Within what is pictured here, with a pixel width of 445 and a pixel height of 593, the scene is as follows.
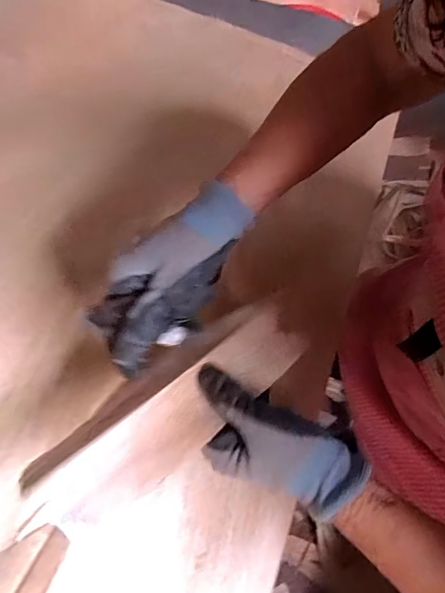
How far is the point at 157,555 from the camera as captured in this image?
375 millimetres

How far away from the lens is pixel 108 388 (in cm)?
42.2

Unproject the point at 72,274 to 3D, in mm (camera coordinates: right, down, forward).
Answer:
(-163, -26, 469)

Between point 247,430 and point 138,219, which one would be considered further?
point 138,219

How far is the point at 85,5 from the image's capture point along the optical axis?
2.242ft

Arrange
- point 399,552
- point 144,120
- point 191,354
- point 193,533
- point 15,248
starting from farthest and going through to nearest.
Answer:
point 144,120 → point 15,248 → point 193,533 → point 191,354 → point 399,552

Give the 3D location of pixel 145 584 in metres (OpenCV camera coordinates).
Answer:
(-0.061, 0.230, 0.368)

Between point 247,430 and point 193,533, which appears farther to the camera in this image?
point 193,533

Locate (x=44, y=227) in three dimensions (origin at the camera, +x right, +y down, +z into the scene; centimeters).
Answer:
(-20.6, -8.2, 49.5)

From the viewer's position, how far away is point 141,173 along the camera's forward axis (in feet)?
1.81

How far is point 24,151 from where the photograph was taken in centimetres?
54.8

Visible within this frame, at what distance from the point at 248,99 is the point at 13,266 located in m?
0.41

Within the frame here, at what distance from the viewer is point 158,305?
303 millimetres

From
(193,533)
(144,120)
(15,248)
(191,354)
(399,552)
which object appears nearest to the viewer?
(399,552)

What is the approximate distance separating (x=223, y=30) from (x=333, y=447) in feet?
2.22

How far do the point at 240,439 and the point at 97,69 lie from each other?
1.903ft

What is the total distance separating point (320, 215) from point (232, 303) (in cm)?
18.5

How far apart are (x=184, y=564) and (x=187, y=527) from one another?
0.03 meters

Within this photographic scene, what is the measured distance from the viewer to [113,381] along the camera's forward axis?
0.43 m

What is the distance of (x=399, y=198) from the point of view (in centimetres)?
139.0

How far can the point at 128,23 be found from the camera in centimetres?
67.3

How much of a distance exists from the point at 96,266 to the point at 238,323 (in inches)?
7.58

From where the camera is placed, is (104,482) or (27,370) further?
(27,370)
